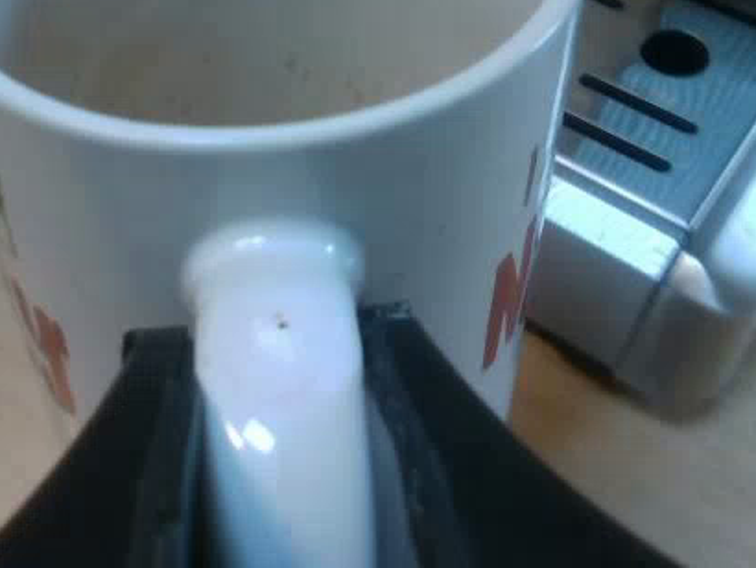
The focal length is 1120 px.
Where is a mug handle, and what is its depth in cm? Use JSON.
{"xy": [270, 286], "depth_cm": 11.0}
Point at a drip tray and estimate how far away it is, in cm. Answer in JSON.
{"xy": [696, 172], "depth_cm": 30.6}
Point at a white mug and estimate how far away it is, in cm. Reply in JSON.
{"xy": [249, 19], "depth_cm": 18.6}
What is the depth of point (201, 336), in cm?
10.6
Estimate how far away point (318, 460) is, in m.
0.094
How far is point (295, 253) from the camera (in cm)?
11.5
